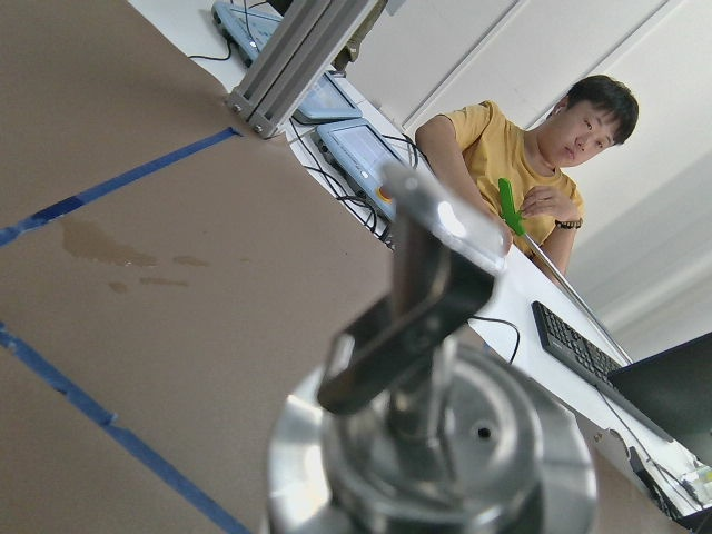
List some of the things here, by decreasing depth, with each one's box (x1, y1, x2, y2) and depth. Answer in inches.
1. black keyboard: [532, 301, 673, 442]; 41.9 in
2. black monitor: [609, 333, 712, 465]; 29.1 in
3. aluminum extrusion post: [227, 0, 375, 138]; 20.8 in
4. blue tape strip: [0, 323, 249, 534]; 11.6 in

